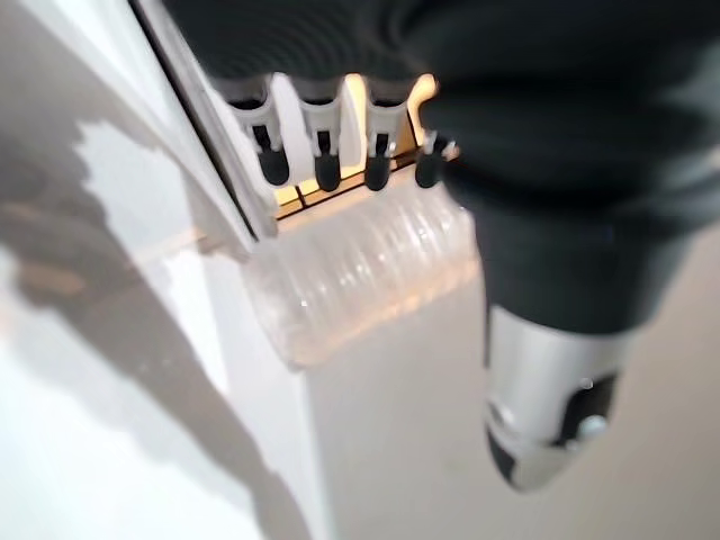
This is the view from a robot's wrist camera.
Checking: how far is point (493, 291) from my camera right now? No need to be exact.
Maybe 7 cm.
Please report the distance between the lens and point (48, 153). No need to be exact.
The camera is 10 cm from point (48, 153).
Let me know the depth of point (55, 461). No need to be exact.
Roughly 7 cm from the viewpoint.
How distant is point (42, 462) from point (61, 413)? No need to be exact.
Best guess: 1 cm.
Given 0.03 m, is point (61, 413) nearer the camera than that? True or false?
false
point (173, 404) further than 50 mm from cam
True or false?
true
